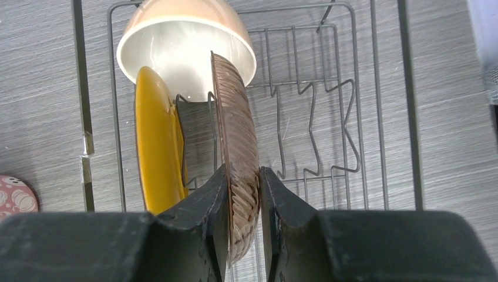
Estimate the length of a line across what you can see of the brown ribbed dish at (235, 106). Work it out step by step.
Physical size ≈ 1.9 cm
Edges: (222, 159), (258, 156)
Apparent size = √((258 - 222)² + (159 - 156)²) = 36 px
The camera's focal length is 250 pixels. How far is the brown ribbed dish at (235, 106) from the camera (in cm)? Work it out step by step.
Distance from the camera = focal length × physical size / apparent size = 250 × 1.9 / 36 = 13.2 cm
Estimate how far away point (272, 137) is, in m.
0.30
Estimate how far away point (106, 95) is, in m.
0.31
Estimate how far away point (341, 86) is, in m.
0.30
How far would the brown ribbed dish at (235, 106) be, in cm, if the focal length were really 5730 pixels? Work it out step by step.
Distance from the camera = focal length × physical size / apparent size = 5730 × 1.9 / 36 = 302.4 cm
